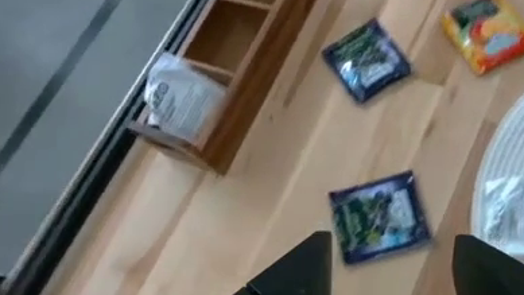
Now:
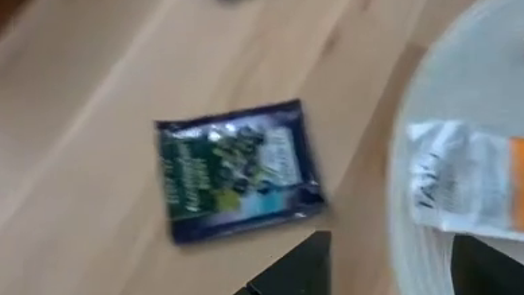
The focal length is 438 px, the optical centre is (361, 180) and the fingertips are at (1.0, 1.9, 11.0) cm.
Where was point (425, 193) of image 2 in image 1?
[495, 229]
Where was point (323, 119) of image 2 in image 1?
[427, 182]
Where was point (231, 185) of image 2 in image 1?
[373, 228]
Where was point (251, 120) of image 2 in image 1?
[382, 186]
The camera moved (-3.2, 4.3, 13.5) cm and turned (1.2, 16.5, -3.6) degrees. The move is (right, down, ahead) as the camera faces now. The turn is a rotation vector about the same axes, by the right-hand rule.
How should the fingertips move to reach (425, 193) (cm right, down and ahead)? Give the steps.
Same point in image 1: (495, 229)
Lens distortion: small
Corrected for the turn = (495, 229) rotated by (-1.2, -16.5, 3.6) degrees = (362, 240)
Parallax in x = 362 - 425 = -63 px
Pixels from centre = 362 - 361 = 1 px
Depth = (focal length * move right - pixels from centre * move ahead) / parallax = (438 * (-3.2) - 1 * 13.5) / (-63) = (-1401.6 - 13.5) / (-63) = -1415.1 / (-63) = 22.5 cm
Right of the camera = (x - centre x) * depth / focal length = (425 - 361) * 22.5 / 438 = 3.3 cm
Down from the camera = (y - centre y) * depth / focal length = (193 - 180) * 22.5 / 438 = 0.7 cm
Offset = (right, down, depth) - fingertips = (3.3, 0.7, 22.5) - (1.0, 1.9, 11.0) = (2.3, -1.2, 11.5) cm
Is that point where the fingertips would close? no
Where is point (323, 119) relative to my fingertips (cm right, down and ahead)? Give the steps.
Same point in image 1: (427, 182)
Lens distortion: small
Corrected for the turn = (427, 182) rotated by (-1.2, -16.5, 3.6) degrees = (300, 191)
Parallax in y = 191 - 119 = 72 px
Pixels from centre = 191 - 180 = 11 px
Depth = (focal length * move down - pixels from centre * move ahead) / parallax = (438 * 4.3 - 11 * 13.5) / 72 = (1883.4 - 148.5) / 72 = 1734.9 / 72 = 24.1 cm
Right of the camera = (x - centre x) * depth / focal length = (323 - 361) * 24.1 / 438 = -2.1 cm
Down from the camera = (y - centre y) * depth / focal length = (119 - 180) * 24.1 / 438 = -3.4 cm
Offset = (right, down, depth) - fingertips = (-2.1, -3.4, 24.1) - (1.0, 1.9, 11.0) = (-3.1, -5.3, 13.1) cm
Is that point where the fingertips would close? no
